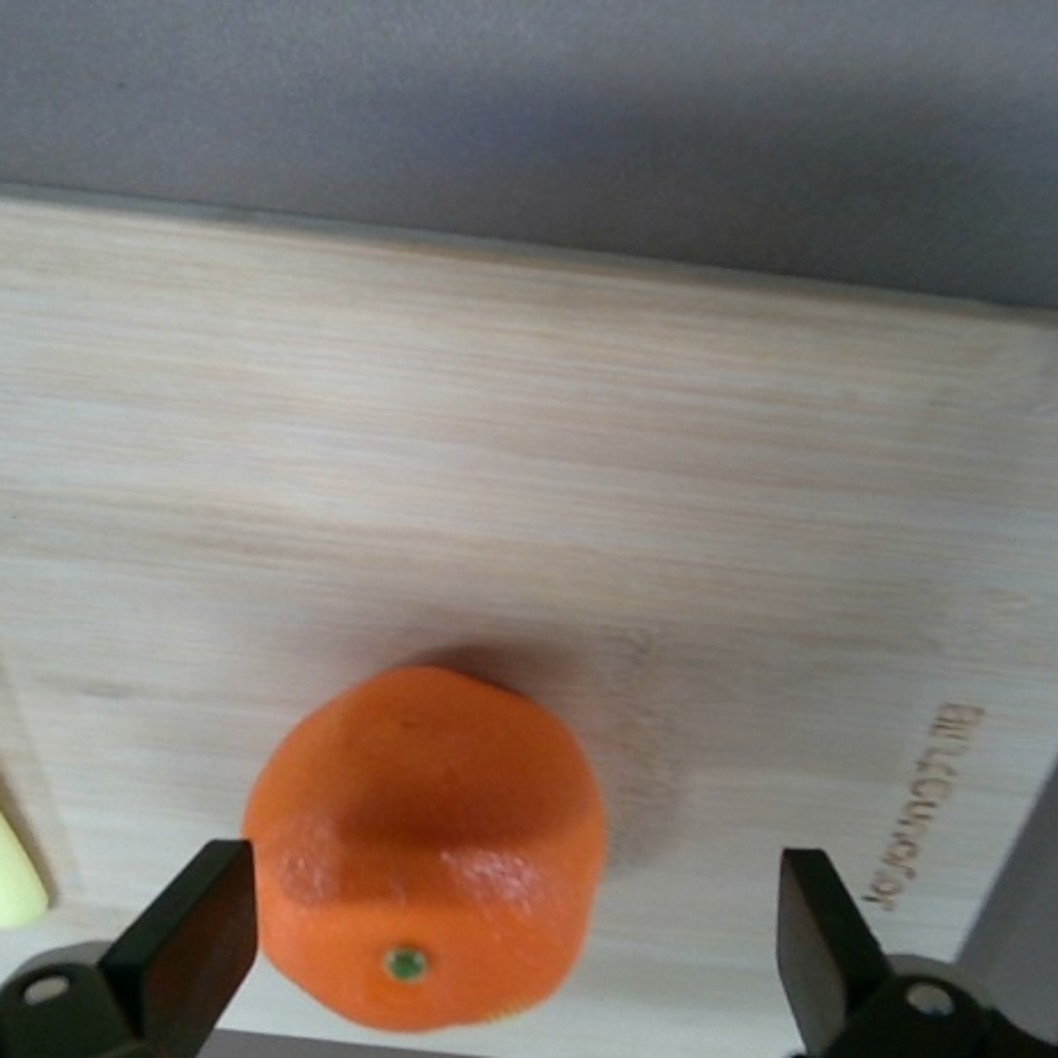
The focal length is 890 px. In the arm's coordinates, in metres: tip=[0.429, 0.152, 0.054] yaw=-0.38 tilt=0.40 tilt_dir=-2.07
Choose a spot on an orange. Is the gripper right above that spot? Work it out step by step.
Orange: pixel (425, 827)
Spot straight below the gripper: (518, 896)
Gap right in the picture ≈ -0.016 m
Gap up in the picture ≈ 0.016 m
Picture right, in the arm's axes = (cos(yaw), sin(yaw)) = (cos(-0.38), sin(-0.38)) = (0.929, -0.371)
Picture up, in the arm's axes = (-sin(yaw), cos(yaw)) = (0.371, 0.929)
Move = gap right · picture right + gap up · picture up = -0.016 · (0.929, -0.371) + 0.016 · (0.371, 0.929) = (-0.009, 0.021) m
Goal = tip + move = (0.429, 0.152) + (-0.009, 0.021) = (0.420, 0.173) m
Length of the move = √((-0.009)² + 0.021²) = 0.023 m
Lined up (within 0.02 m)? 0.023 ≥ 0.02, so no
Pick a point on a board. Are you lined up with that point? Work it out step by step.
Board: pixel (813, 545)
Spot straight below the gripper: (518, 896)
Gap right in the picture ≈ 0.058 m
Gap up in the picture ≈ 0.049 m
Picture right, in the arm's axes = (cos(yaw), sin(yaw)) = (cos(-0.38), sin(-0.38)) = (0.929, -0.371)
Picture up, in the arm's axes = (-sin(yaw), cos(yaw)) = (0.371, 0.929)
Move = gap right · picture right + gap up · picture up = 0.058 · (0.929, -0.371) + 0.049 · (0.371, 0.929) = (0.072, 0.024) m
Goal = tip + move = (0.429, 0.152) + (0.072, 0.024) = (0.501, 0.176) m
Length of the move = √(0.072² + 0.024²) = 0.076 m
Lined up (within 0.02 m)? 0.076 ≥ 0.02, so no
